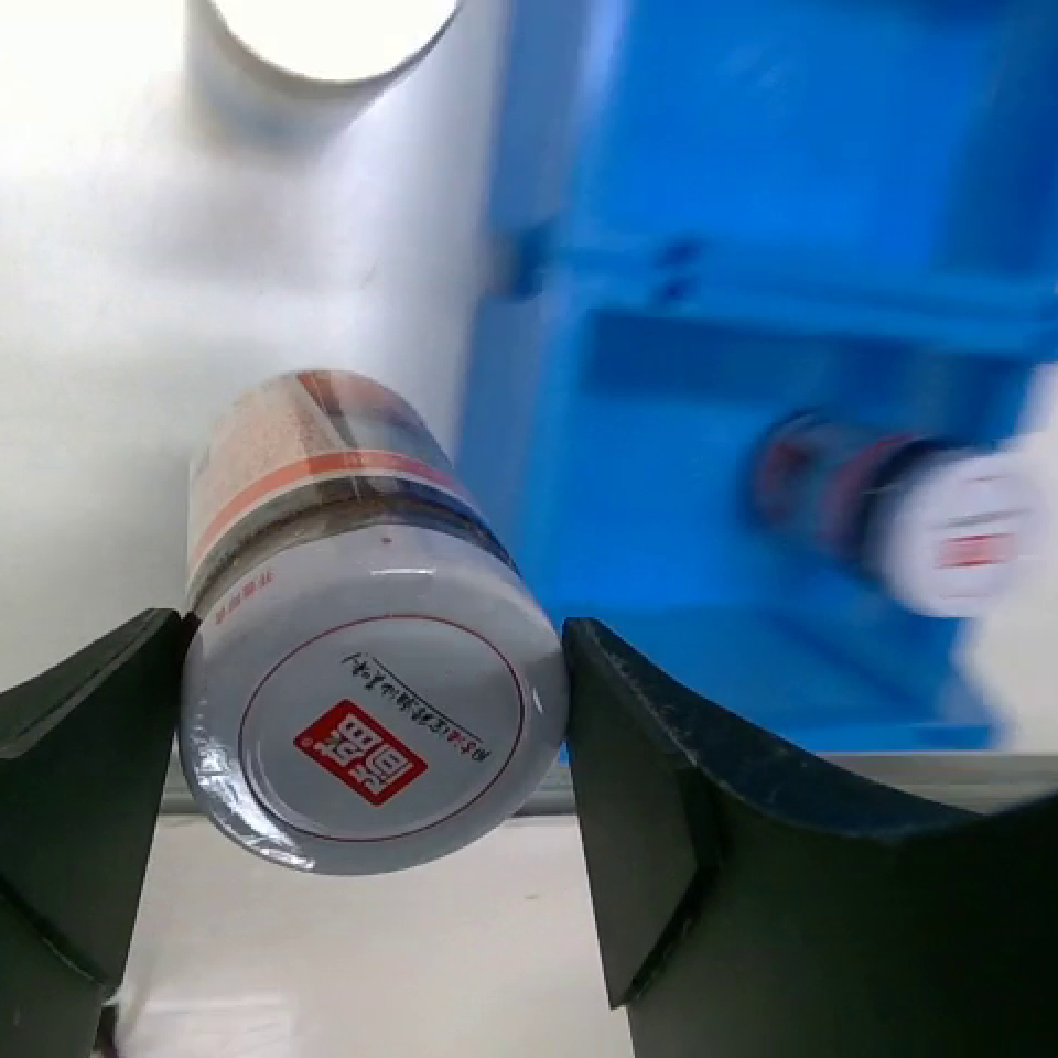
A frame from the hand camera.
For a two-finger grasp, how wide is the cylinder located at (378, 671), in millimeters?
Something like 51 millimeters.
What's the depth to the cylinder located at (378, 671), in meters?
Estimated at 0.123 meters.
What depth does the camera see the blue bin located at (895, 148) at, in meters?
Around 0.361 meters.
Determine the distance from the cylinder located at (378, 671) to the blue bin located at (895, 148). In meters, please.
My estimate is 0.367 meters.
